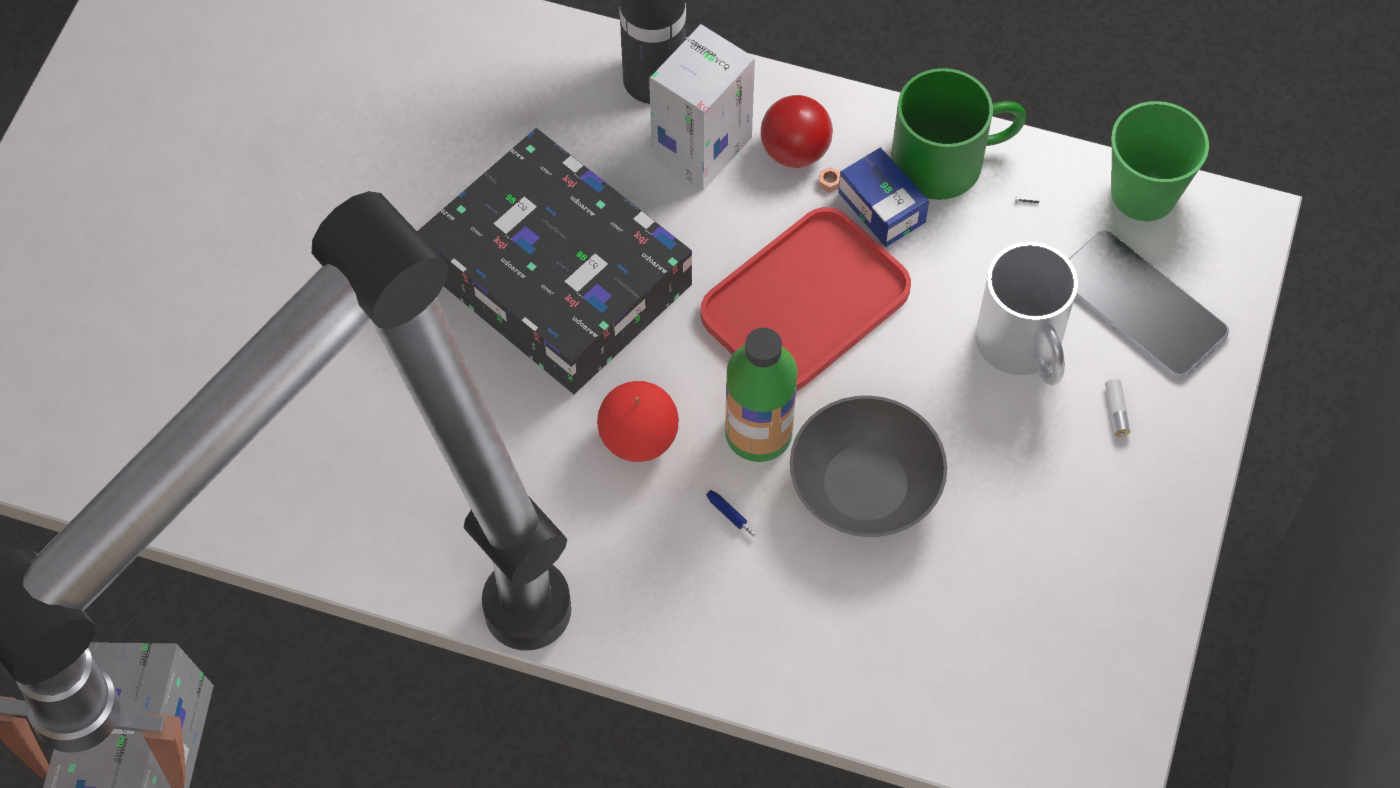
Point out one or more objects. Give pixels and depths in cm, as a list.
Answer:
- box (557,259): 203.5 cm

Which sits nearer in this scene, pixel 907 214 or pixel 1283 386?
pixel 907 214

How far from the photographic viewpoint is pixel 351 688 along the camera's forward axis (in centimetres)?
265.2

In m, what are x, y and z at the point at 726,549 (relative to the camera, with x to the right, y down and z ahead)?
(0.023, 0.132, 1.972)

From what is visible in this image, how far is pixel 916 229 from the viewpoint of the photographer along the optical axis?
212.3cm

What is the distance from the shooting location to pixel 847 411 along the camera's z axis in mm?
2003

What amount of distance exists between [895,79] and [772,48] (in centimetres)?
16.8

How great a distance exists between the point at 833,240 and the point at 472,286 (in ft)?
1.094

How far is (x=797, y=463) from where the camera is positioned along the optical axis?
1.977 metres

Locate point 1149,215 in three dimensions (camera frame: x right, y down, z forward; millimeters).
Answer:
(409, -163, 2115)

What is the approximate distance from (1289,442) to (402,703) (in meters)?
1.102

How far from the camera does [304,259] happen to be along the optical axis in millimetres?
2106

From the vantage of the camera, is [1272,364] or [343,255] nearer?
[343,255]

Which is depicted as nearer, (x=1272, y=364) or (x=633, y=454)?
(x=633, y=454)

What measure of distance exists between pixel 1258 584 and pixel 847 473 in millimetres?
900

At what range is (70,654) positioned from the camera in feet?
4.591

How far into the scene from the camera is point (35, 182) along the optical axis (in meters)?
2.144

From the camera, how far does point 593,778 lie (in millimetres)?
2603
